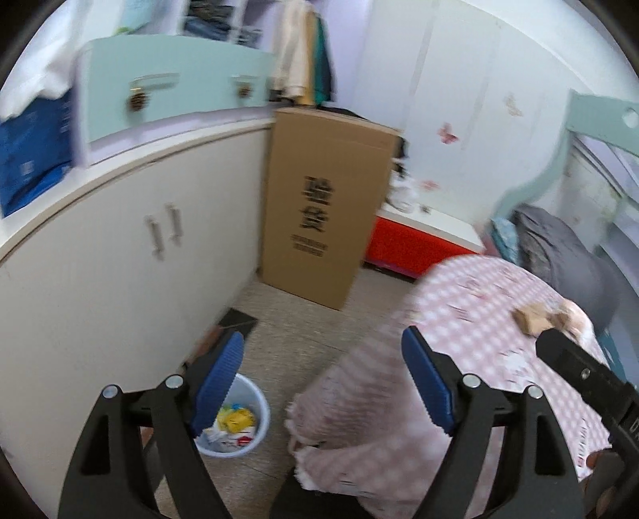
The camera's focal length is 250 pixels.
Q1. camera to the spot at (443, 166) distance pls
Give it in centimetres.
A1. 127.4 centimetres

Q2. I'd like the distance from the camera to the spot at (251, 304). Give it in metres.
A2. 1.112 metres

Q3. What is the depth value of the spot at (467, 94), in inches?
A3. 37.8 inches

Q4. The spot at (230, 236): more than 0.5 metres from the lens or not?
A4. Yes

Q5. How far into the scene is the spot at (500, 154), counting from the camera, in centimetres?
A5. 108.8 centimetres

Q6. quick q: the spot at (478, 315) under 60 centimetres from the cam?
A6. Yes

